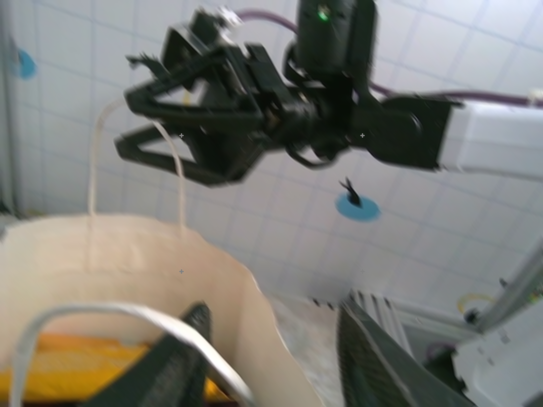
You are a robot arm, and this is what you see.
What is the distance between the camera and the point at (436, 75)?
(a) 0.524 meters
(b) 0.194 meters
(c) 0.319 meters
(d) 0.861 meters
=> (a) 0.524 meters
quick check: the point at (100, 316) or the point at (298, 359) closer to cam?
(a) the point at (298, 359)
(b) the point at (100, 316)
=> (b) the point at (100, 316)
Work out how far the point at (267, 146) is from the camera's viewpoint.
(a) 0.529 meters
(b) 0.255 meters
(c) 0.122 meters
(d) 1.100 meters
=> (b) 0.255 meters
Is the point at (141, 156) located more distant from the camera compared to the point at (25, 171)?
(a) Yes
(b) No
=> (b) No
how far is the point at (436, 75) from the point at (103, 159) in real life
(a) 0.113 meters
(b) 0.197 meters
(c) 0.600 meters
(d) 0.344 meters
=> (c) 0.600 meters
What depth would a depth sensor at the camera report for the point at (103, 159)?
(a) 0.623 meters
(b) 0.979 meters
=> (a) 0.623 meters
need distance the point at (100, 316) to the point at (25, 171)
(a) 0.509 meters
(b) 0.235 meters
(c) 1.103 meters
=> (a) 0.509 meters
